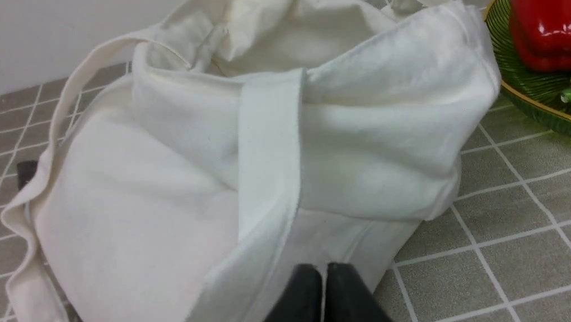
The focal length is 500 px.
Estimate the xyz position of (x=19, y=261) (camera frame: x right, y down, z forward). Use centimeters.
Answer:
(-19.3, 7.3, 37.8)

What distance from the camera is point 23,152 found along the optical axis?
49.3 cm

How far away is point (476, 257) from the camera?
0.940 ft

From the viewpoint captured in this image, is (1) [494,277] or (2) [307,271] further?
(1) [494,277]

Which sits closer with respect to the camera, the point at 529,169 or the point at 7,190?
the point at 529,169

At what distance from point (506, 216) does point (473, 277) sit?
5.3cm

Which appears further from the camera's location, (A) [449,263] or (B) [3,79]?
(B) [3,79]

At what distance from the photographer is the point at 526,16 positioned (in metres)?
0.362

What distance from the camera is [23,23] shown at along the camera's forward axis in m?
0.544

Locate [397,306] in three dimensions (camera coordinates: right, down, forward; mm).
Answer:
(61, 80, 273)

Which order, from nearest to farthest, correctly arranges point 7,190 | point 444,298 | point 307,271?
point 307,271
point 444,298
point 7,190

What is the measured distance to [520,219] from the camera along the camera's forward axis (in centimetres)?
30.2

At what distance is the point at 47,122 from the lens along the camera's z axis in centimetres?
52.8

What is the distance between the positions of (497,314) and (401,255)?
0.063m

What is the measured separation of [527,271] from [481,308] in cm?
3.7

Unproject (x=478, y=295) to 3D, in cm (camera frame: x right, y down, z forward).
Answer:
(10.5, 7.3, 26.7)

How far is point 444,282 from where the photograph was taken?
0.912 ft

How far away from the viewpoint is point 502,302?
0.859 feet

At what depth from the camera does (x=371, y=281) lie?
10.23 inches

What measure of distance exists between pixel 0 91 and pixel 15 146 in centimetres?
12.4

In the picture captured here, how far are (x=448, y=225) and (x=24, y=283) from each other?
27.3 centimetres

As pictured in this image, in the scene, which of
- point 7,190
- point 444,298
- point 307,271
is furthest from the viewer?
point 7,190

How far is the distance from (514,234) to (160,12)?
1.380ft
